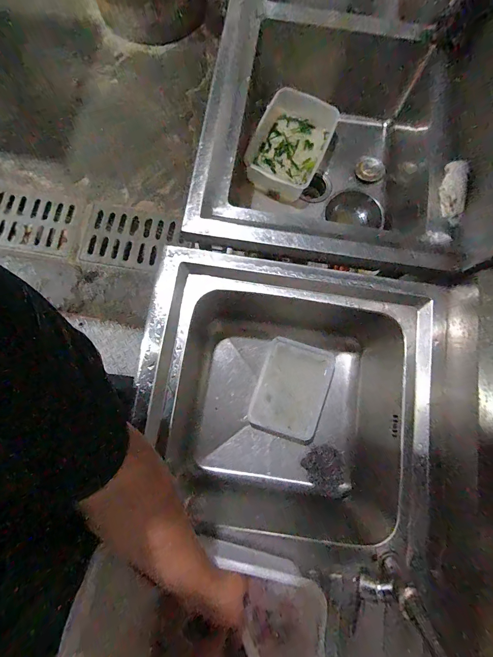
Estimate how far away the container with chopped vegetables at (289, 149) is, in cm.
82.5
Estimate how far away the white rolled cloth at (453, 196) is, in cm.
60.9
